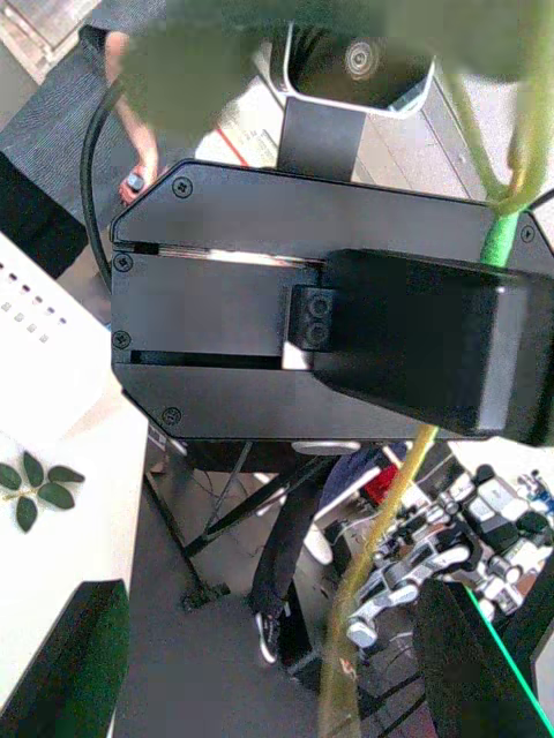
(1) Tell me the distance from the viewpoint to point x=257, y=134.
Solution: approx. 5.41 metres
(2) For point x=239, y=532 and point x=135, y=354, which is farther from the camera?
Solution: point x=239, y=532
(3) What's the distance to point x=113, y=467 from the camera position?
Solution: approx. 0.73 metres
